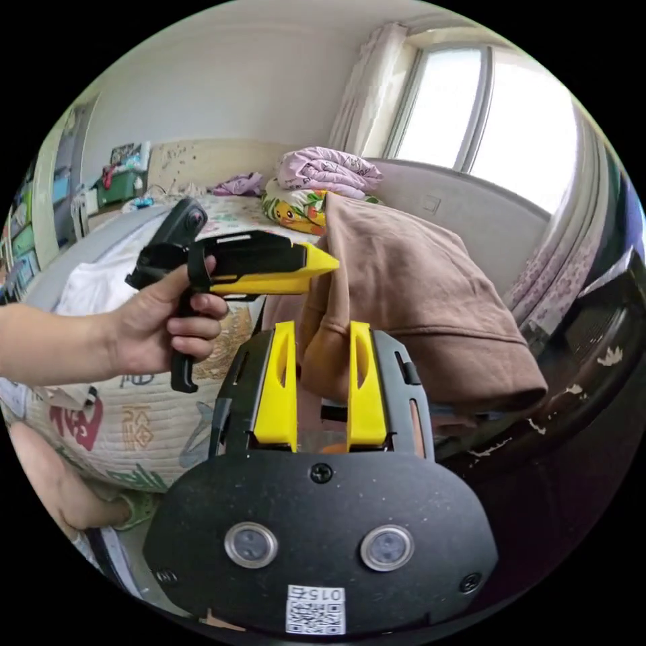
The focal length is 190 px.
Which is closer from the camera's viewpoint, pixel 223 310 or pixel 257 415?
pixel 257 415

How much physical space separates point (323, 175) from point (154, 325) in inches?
41.09

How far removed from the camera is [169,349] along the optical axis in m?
0.147

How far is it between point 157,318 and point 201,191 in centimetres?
208.6

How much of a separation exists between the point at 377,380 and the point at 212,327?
14.6 cm

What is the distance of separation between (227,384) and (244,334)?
0.291 m

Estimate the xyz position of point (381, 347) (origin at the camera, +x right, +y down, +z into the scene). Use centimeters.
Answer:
(3.0, 1.0, 9.4)

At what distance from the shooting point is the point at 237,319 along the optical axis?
0.360 metres

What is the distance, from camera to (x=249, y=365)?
0.281 ft

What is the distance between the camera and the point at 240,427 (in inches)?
2.38

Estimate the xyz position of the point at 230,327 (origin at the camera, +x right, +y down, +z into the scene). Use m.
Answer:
(-0.183, -0.001, 0.346)

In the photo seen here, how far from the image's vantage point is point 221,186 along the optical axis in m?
1.418

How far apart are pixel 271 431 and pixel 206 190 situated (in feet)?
7.410

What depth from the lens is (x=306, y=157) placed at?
2.395 feet

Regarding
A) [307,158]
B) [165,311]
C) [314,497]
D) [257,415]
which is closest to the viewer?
[314,497]

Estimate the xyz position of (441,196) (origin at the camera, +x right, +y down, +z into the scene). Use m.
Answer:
(0.705, -0.777, 0.838)

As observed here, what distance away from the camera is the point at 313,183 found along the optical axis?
2.676 ft

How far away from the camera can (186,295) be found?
0.473 feet

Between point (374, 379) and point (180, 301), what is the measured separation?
0.562 ft

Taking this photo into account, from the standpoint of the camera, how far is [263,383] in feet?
0.255

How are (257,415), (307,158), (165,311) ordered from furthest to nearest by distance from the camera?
(307,158), (165,311), (257,415)

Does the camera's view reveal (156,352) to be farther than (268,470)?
Yes

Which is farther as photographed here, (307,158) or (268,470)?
(307,158)
